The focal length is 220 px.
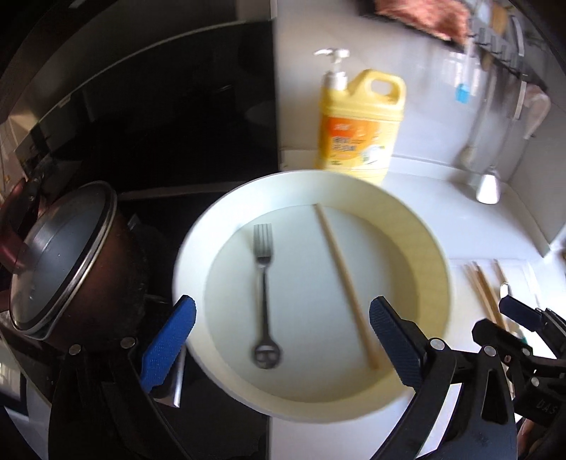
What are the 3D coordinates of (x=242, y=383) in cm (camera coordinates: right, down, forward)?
(-3.7, 13.3, 16.3)

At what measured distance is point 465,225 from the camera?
1.065ft

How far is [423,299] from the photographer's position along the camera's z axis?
0.695 feet

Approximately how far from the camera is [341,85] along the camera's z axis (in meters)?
0.253

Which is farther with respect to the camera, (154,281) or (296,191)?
(296,191)

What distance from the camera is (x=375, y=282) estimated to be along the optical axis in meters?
0.242

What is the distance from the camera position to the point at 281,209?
0.316 meters

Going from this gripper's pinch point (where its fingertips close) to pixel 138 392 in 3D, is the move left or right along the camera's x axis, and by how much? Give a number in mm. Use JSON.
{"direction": "left", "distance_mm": 42}

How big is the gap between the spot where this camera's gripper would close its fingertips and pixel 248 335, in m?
0.106

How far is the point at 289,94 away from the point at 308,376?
424 mm

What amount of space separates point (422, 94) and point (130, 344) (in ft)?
1.724

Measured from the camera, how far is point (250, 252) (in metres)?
0.272

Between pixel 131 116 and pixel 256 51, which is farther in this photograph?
pixel 131 116

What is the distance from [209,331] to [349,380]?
152 millimetres

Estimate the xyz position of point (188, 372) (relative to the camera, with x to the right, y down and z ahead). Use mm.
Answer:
(-108, 154, 195)

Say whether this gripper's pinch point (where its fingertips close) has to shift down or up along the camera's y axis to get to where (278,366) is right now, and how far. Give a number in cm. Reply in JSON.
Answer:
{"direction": "down", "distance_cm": 9.1}

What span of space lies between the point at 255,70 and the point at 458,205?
478 millimetres

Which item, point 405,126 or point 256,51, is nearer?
point 256,51

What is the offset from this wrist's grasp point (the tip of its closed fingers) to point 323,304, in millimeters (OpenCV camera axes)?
(44, 39, 96)

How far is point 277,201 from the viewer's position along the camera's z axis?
307mm

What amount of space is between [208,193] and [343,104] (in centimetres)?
28.1

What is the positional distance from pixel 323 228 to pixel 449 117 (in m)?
0.402

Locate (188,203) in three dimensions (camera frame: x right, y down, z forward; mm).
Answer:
(-176, -62, 375)

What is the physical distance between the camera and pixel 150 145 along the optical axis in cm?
32.2

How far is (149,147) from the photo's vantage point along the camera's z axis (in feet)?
1.059

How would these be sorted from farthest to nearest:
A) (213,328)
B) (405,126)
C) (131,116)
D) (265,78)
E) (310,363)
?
(405,126)
(131,116)
(265,78)
(213,328)
(310,363)

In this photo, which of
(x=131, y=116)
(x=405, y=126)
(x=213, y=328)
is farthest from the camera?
(x=405, y=126)
